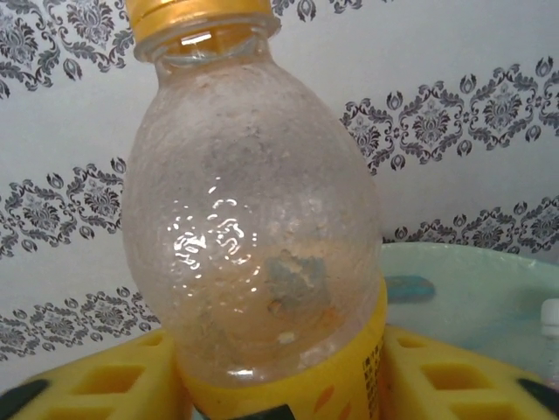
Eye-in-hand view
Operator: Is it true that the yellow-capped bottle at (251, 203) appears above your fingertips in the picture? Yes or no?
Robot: Yes
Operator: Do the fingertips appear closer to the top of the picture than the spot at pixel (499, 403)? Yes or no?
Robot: Yes
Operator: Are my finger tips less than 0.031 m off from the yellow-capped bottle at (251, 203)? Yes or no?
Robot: No
